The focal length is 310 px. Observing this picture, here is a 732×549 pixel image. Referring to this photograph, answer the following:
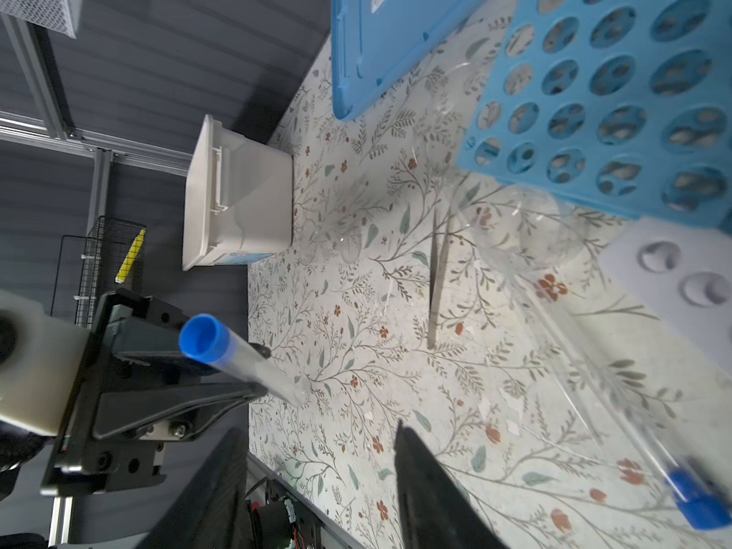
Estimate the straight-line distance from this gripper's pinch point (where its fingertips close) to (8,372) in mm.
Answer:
124

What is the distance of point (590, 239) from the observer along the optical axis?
22.0 centimetres

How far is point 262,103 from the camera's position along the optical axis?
68.4 centimetres

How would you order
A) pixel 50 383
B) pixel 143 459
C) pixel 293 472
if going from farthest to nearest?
pixel 293 472
pixel 143 459
pixel 50 383

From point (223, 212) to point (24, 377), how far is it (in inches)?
16.46

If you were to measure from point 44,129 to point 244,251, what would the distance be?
58.3 cm

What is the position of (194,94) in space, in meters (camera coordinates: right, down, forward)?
(-0.381, -0.375, 0.625)

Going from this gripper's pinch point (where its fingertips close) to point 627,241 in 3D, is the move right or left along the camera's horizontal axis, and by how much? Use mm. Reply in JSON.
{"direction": "right", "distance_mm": 136}

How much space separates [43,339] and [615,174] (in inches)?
10.68

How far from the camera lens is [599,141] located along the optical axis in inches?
6.41

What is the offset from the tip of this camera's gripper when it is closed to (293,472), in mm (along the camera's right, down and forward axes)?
(-116, 281, 448)

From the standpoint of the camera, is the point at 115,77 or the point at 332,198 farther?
the point at 115,77

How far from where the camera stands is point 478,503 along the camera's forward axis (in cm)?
27.1

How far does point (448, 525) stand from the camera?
0.065m

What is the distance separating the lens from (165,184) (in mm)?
769

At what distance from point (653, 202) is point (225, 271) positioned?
0.853m

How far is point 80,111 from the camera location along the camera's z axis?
604mm

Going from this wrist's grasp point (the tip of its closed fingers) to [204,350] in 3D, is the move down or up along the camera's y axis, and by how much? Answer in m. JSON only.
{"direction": "up", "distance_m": 0.023}

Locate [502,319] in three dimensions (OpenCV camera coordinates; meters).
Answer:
(0.105, 0.033, 0.262)

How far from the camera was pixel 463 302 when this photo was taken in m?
0.290

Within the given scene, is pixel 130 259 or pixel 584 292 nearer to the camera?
pixel 584 292

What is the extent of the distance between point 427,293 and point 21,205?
87.8 centimetres

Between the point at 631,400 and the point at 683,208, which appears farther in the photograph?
the point at 631,400

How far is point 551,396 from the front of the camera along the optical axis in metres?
0.233

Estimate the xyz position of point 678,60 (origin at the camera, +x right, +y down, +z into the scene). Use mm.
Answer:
(126, -83, 146)

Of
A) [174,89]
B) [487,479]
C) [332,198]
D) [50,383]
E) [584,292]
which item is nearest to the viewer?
[50,383]

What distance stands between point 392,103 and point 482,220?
193 millimetres
